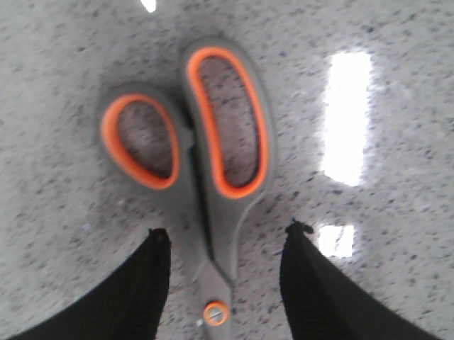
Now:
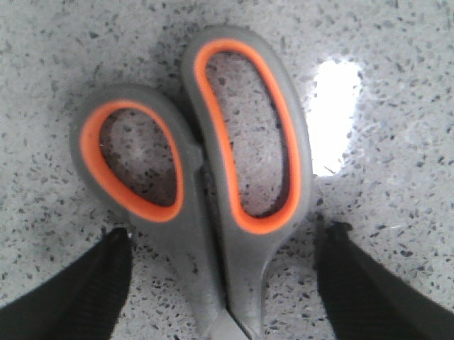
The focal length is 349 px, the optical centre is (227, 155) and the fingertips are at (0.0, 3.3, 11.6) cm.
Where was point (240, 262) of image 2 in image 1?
[220, 221]
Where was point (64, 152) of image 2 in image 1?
[90, 136]
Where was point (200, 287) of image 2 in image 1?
[189, 241]
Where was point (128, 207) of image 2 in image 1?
[137, 179]
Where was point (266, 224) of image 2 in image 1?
[240, 190]
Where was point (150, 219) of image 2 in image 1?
[153, 188]
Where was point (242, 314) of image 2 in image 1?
[222, 262]
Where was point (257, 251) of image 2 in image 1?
[233, 211]
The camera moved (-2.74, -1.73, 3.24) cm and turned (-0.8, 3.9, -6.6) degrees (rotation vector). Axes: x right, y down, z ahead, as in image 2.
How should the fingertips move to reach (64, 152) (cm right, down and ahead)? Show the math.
In image 1: (90, 136)
Lens distortion: small
Without the rotation = (90, 136) rotated by (0.8, -3.9, 6.6) degrees = (65, 113)
Disparity in y = 113 - 152 = -39 px
Pixels from centre = 113 - 155 = -42 px
Depth = (focal length * move down - pixels from centre * move ahead) / disparity = (349 * (-1.73) - (-42) * 3.24) / (-39) = (-603.77 - (-136.08)) / (-39) = -467.69 / (-39) = 12.0 cm
Right of the camera = (x - centre x) * depth / focal length = (64 - 227) * 12.0 / 349 = -5.6 cm
Down from the camera = (y - centre y) * depth / focal length = (152 - 155) * 12.0 / 349 = -0.1 cm
Offset = (right, down, depth) - fingertips = (-5.6, -0.1, 12.0) - (0.0, 3.3, 11.6) = (-5.6, -3.4, 0.4) cm
Would the fingertips close on that exact spot? no
